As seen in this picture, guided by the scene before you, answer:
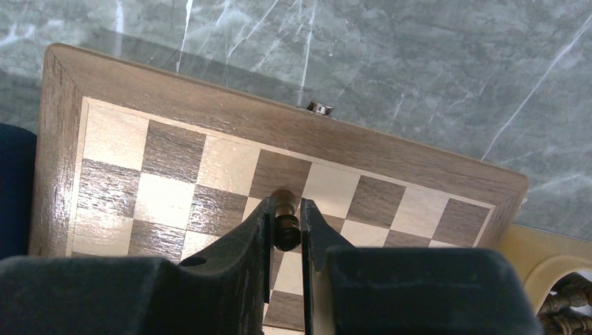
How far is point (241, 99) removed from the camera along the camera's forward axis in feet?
0.536

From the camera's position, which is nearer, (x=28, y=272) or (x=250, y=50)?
(x=28, y=272)

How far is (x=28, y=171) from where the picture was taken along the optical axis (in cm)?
16.6

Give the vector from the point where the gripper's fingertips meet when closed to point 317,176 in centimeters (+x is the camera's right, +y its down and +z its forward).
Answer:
(1.5, -1.2, 3.0)

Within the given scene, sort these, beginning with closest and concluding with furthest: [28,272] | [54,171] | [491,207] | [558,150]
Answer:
[28,272] < [54,171] < [491,207] < [558,150]

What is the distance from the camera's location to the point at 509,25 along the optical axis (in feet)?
0.622

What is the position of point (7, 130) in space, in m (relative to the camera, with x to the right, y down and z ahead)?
(-0.168, -0.021, 0.172)

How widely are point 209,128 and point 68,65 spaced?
0.245ft

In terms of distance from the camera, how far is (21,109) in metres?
0.177

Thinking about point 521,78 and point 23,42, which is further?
point 521,78

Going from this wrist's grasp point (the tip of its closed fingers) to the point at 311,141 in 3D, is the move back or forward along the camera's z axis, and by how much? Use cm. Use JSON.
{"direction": "forward", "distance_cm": 2.4}

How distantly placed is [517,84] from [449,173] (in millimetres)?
81

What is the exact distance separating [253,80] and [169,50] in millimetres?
51

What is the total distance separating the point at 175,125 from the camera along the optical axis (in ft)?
0.538

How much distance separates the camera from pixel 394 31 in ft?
0.605

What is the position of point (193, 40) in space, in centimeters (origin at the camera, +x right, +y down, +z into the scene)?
(-6.3, -7.3, 17.5)

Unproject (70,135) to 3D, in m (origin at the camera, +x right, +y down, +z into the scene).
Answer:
(-0.123, -0.017, 0.160)

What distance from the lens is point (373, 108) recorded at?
0.645ft

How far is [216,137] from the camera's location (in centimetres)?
16.8

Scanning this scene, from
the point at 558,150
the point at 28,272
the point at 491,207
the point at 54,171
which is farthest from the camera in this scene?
the point at 558,150

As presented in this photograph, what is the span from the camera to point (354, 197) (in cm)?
18.6

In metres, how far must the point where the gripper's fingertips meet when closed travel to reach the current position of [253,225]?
0.046

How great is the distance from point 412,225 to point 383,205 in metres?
0.025

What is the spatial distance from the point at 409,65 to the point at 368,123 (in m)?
0.044

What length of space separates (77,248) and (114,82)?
101mm

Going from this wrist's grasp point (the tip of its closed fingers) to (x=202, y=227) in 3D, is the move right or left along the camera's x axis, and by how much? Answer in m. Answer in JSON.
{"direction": "left", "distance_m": 0.054}

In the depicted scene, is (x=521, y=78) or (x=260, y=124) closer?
(x=260, y=124)
